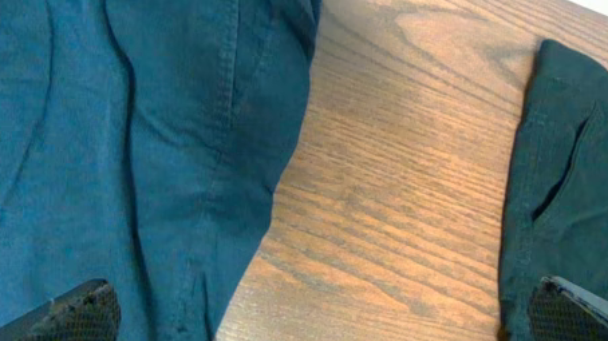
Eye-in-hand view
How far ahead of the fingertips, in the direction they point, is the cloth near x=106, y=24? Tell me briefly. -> That'd be 20.1 centimeters.
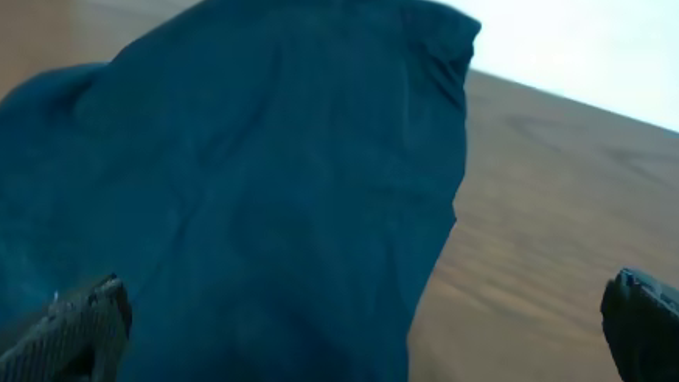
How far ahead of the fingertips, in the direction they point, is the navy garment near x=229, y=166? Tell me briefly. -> That'd be 18.4 centimeters.
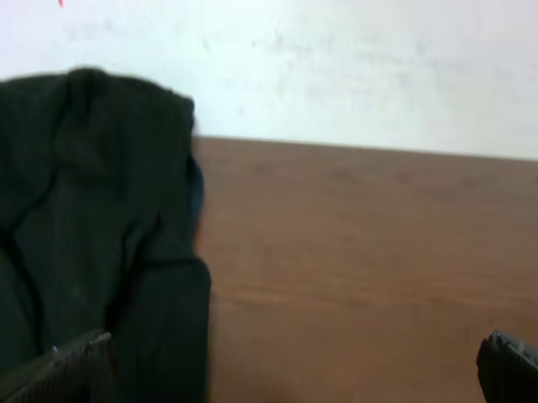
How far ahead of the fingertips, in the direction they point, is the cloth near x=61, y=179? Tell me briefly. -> That'd be 22.6 centimeters.
